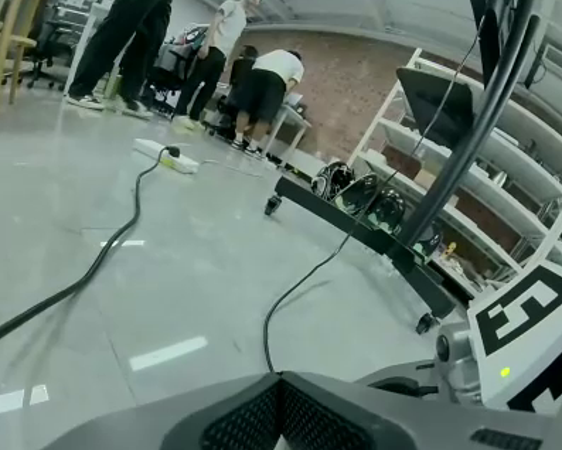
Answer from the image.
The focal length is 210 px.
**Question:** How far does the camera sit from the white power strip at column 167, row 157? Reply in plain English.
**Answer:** 595 mm, roughly.

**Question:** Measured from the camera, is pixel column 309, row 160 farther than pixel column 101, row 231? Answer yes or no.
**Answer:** yes

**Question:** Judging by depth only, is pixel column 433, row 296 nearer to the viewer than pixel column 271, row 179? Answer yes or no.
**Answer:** yes

